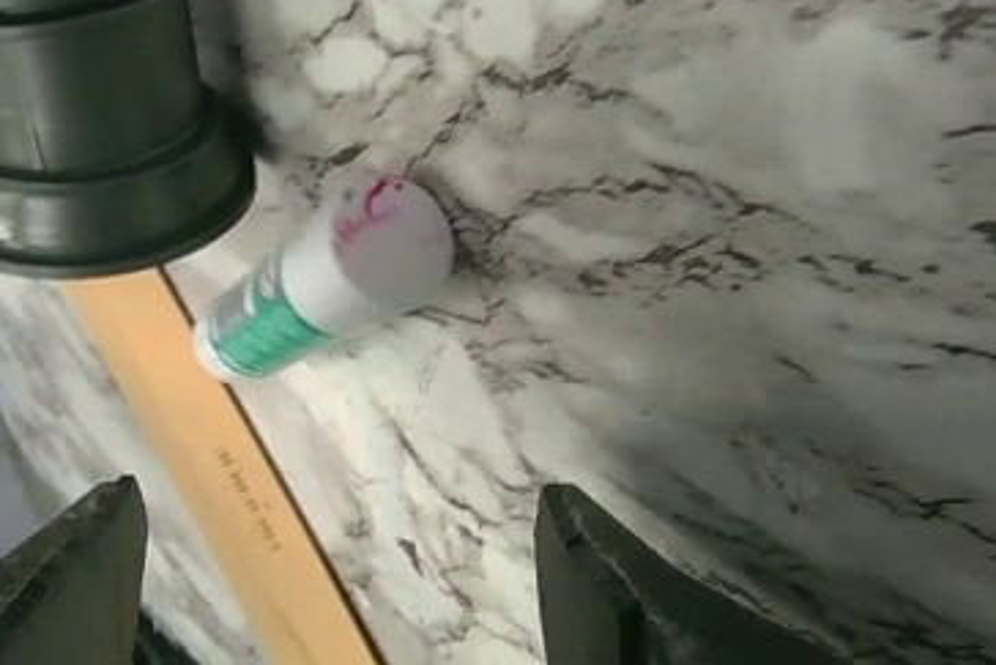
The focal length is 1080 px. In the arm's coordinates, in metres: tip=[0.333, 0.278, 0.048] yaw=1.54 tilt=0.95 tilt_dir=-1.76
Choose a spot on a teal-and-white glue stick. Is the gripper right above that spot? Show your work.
Teal-and-white glue stick: at (368, 258)
Where the gripper would land: (526, 404)
Error right in the image ≈ -0.022 m
Error up in the image ≈ 0.021 m
Image right, in the arm's axes = (cos(yaw), sin(yaw)) = (cos(1.54), sin(1.54)) = (0.031, 1.000)
Image up, in the arm's axes = (-sin(yaw), cos(yaw)) = (-1.000, 0.031)
Move = error right * image right + error up * image up = -0.022 * (0.031, 1.000) + 0.021 * (-1.000, 0.031) = (-0.022, -0.021) m
Goal = tip + move = (0.333, 0.278) + (-0.022, -0.021) = (0.311, 0.257) m
Distance to move = sqrt((-0.022)^2 + (-0.021)^2) = 0.030 m
Lined up (within 0.02 m)? 0.030 >= 0.02, so no
